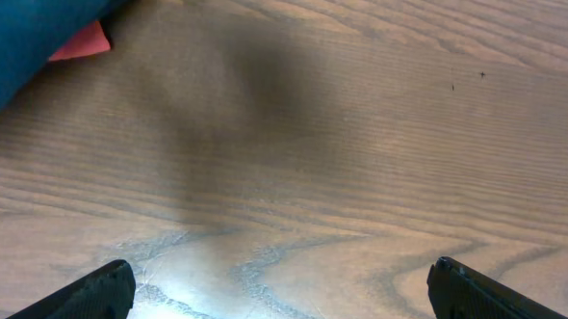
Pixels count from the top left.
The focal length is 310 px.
Prompt: In the end effector's frame, what displacement reaches the navy garment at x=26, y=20 in inches?
Response: left: 4.8 / up: 2.7 / forward: 3.6

